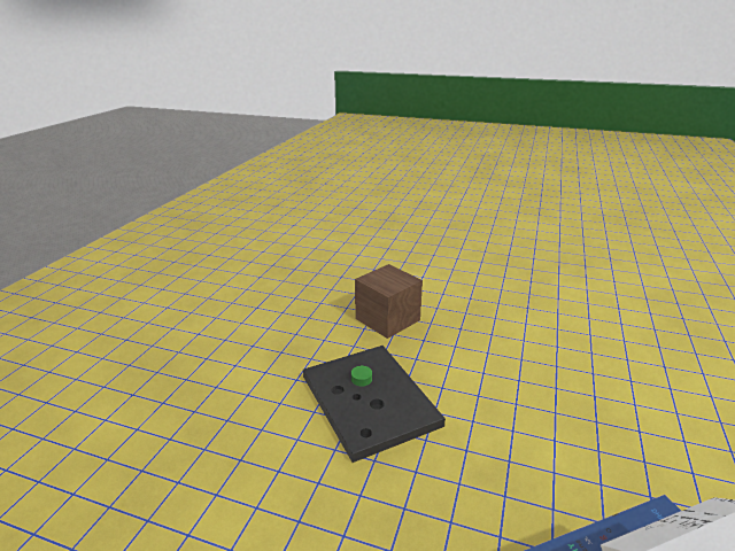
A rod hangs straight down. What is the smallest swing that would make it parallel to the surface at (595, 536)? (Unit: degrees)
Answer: 90°.
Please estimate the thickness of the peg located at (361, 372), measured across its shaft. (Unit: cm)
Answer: 1.7 centimetres.
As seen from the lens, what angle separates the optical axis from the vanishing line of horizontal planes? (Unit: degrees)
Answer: 29°.
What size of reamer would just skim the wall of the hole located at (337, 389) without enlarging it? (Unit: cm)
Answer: 1.0 centimetres.
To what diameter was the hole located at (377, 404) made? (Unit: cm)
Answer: 1.1 centimetres.
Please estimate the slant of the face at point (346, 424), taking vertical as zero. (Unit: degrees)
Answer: 90°.
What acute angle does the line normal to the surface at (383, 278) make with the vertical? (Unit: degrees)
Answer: 0°.
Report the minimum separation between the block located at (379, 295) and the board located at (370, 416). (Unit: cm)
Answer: 2.1 centimetres.
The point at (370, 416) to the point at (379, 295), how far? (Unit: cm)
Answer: 11.9 centimetres.
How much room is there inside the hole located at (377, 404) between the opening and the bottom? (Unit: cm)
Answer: 0.5 centimetres.
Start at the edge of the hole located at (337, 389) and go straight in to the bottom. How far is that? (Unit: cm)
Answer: 0.4 centimetres.
